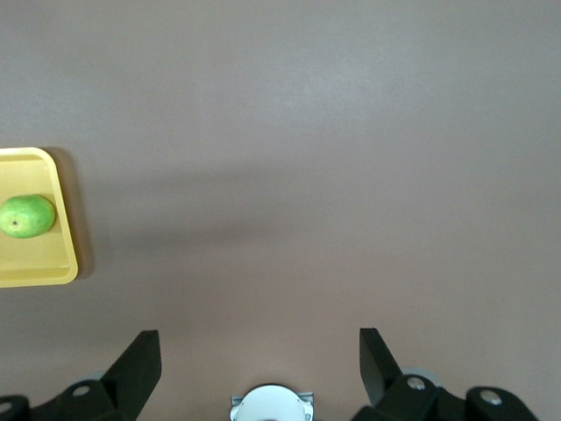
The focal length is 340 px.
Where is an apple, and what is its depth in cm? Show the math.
Pixel: (27, 216)
Opposite edges: (28, 195), (28, 238)
Size in pixels = 238 − 195 = 43 px
Actual size ≈ 7.6 cm
Distance from the camera = focal length × actual size / size in pixels = 340 × 7.6 / 43 = 60.1 cm
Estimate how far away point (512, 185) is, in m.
0.646
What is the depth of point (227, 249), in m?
0.673
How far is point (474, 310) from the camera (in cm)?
71.6
